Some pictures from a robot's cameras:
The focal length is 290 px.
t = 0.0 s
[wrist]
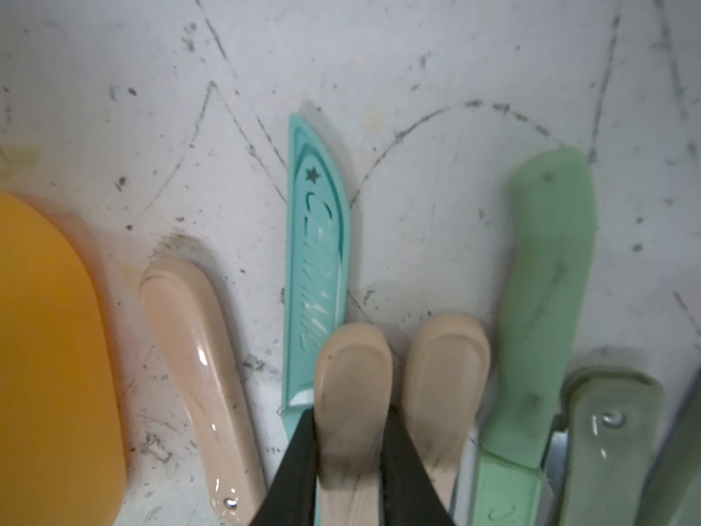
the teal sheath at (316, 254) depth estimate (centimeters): 9
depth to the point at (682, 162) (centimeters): 8
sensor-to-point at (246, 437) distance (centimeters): 11
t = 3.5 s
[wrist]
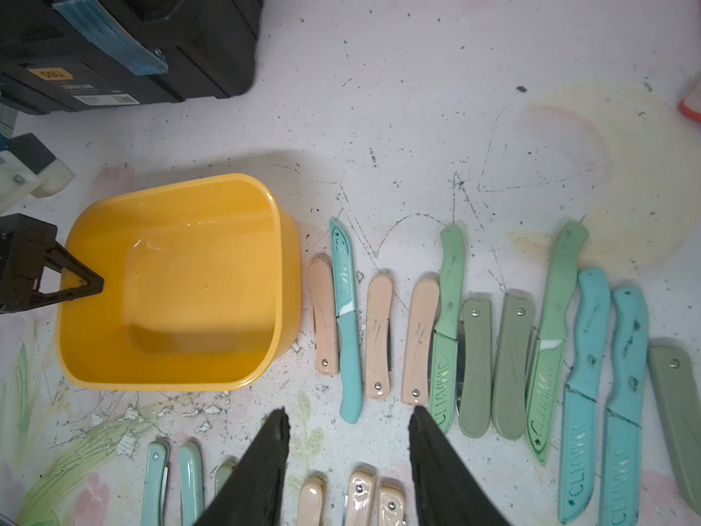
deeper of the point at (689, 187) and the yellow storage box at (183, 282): yellow storage box at (183, 282)
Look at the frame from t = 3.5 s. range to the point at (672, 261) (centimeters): 22
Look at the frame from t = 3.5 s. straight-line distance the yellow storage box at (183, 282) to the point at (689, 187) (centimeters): 45
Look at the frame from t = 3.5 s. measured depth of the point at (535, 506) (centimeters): 22
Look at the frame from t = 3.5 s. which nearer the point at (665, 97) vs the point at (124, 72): point at (665, 97)
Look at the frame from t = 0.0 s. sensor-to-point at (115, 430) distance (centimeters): 11
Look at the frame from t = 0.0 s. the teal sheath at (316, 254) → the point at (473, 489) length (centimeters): 9
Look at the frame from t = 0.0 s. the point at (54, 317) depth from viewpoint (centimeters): 9
